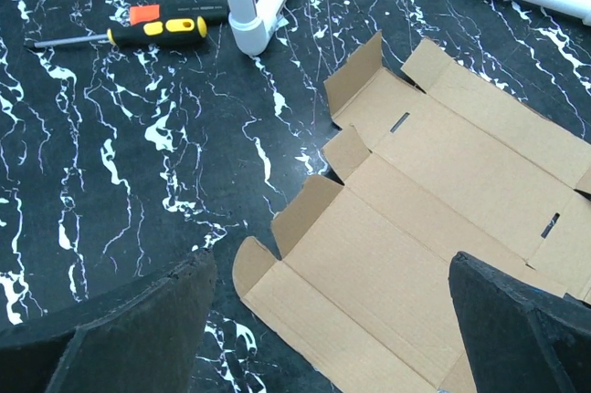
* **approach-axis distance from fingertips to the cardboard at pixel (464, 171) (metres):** 0.20
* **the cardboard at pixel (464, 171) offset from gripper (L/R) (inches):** right by 5
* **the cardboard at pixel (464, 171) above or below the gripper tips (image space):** above
